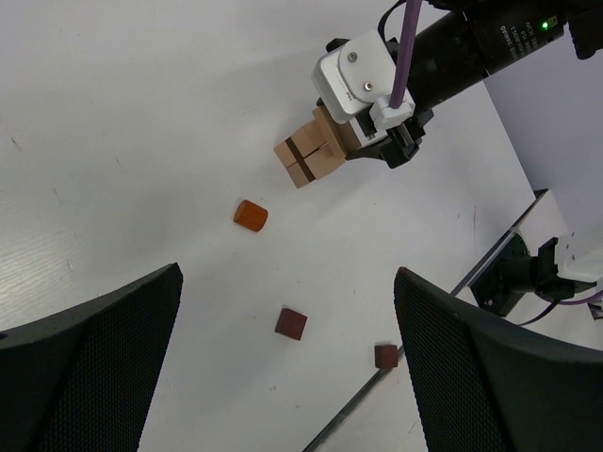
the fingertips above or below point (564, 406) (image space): above
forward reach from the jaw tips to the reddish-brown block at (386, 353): 10.8 cm
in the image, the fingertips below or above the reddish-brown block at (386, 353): above
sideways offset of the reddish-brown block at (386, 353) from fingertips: 12.3 cm right
